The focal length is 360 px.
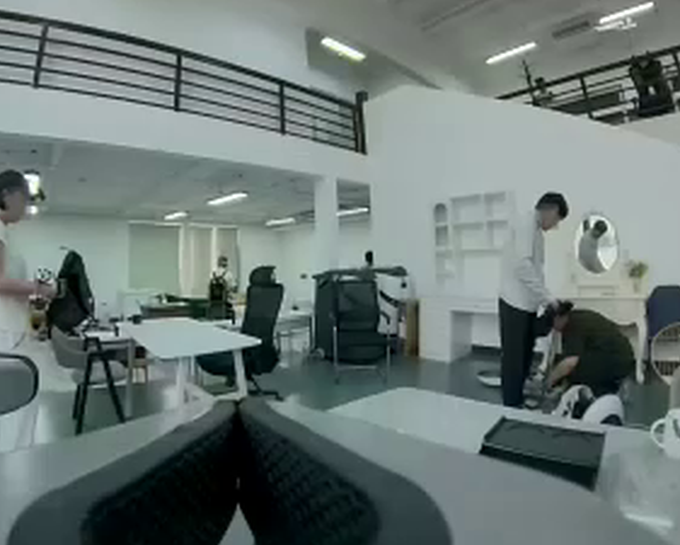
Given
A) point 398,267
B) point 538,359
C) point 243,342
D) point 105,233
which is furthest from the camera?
point 105,233

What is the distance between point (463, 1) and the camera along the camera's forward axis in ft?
20.347

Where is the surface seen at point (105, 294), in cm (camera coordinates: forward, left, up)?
(627.6, 460.2, -55.4)

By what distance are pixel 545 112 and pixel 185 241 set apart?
246.37 inches

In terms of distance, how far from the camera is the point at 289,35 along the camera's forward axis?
4.780 metres

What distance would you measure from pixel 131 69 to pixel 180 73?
0.580m

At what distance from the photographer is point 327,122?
5.165m

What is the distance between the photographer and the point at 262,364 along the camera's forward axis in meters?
2.736

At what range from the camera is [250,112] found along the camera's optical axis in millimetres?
4172

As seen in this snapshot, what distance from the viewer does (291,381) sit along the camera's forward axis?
3.758 meters

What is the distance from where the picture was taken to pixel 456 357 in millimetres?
4575

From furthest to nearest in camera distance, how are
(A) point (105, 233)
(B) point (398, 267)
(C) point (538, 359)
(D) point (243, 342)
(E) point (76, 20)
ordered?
(A) point (105, 233) → (B) point (398, 267) → (C) point (538, 359) → (E) point (76, 20) → (D) point (243, 342)

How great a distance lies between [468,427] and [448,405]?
18.6 centimetres

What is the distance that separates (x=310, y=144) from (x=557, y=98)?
13.864ft

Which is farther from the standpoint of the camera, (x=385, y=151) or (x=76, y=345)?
(x=385, y=151)

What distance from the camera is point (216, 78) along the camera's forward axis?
12.468 feet

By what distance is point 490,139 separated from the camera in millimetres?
4336

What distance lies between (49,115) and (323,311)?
11.937ft

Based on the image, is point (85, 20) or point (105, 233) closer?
point (85, 20)

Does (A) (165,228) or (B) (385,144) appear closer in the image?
(B) (385,144)

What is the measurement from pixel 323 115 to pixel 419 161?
1.601 m

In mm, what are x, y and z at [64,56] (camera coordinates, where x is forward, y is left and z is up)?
(2532, 2657, 2148)

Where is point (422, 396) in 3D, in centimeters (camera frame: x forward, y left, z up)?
(131.0, -29.7, -43.2)
